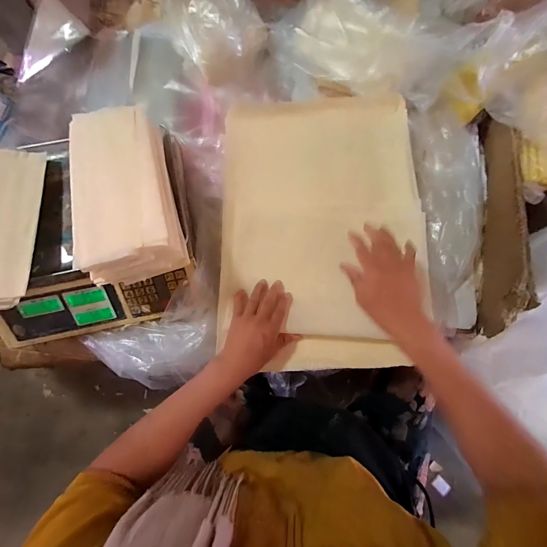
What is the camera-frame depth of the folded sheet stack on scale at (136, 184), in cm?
42.6
